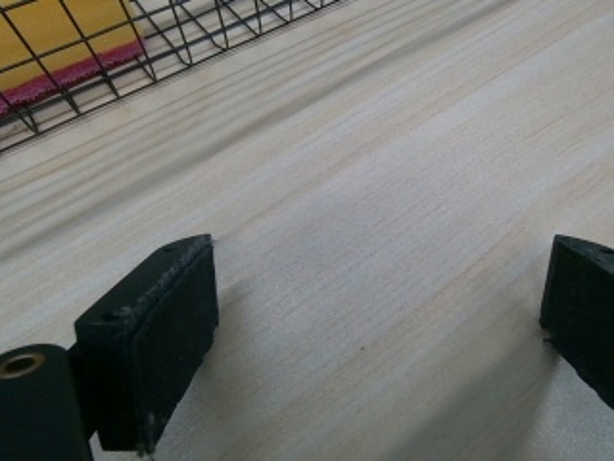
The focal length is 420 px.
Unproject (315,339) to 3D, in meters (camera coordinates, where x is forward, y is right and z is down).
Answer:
(0.105, 0.002, 0.027)

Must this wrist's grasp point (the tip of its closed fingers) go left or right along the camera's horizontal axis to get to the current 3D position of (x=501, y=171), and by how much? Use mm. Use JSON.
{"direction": "right", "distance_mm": 40}

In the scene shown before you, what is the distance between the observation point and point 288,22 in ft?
0.528

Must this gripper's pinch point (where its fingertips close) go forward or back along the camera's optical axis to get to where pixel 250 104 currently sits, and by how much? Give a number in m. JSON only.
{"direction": "forward", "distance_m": 0.030}

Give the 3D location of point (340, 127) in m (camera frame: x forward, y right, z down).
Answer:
(0.135, 0.011, -0.033)

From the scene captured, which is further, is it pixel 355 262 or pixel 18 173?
pixel 18 173

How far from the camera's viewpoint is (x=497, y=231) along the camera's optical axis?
0.373ft

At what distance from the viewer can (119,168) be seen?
5.27 inches

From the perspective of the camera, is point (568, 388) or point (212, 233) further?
point (212, 233)

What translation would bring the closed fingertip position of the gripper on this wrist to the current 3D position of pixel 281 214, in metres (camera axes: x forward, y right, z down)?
(0.010, -0.027, -0.012)

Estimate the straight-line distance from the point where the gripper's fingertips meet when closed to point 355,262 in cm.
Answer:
0.6

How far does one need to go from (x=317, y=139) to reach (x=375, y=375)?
0.242 feet

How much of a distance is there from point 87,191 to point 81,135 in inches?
0.89

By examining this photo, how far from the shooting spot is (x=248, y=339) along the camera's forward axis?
10.6 cm

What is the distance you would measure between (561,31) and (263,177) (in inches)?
4.99

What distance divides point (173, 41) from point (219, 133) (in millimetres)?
51

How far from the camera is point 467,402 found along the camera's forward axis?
0.094 m

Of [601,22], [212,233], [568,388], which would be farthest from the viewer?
[601,22]

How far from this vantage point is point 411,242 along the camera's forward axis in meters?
0.114

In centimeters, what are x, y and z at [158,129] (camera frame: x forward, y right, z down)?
(14.0, -4.8, -3.3)

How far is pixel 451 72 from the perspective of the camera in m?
0.144

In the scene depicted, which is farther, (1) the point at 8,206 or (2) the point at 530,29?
(2) the point at 530,29

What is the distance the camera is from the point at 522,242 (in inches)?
4.39

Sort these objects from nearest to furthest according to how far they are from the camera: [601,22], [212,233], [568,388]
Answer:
[568,388], [212,233], [601,22]

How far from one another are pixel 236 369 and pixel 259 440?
17mm

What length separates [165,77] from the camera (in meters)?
0.151
